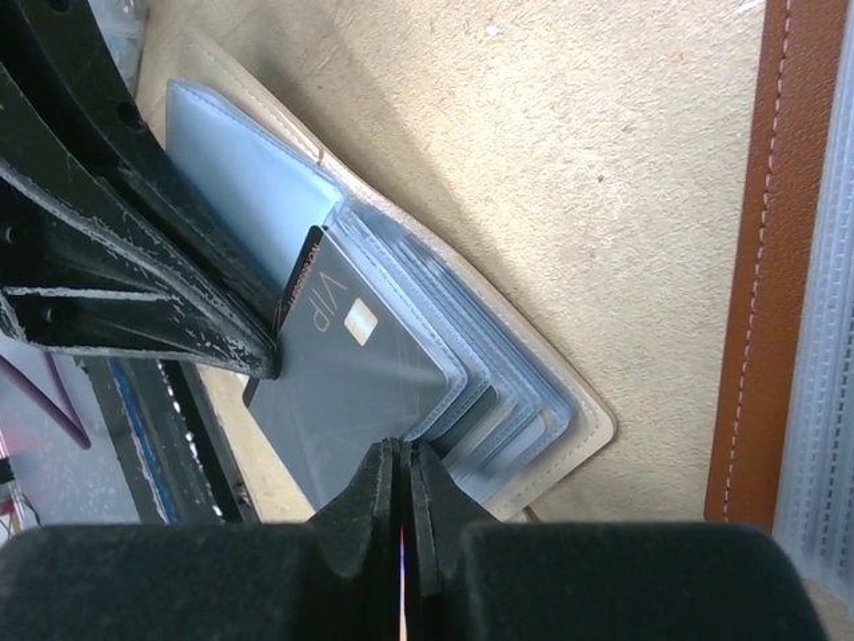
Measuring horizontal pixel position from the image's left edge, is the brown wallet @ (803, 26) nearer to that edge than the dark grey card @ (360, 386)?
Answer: no
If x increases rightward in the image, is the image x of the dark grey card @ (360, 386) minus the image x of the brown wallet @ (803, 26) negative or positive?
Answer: negative
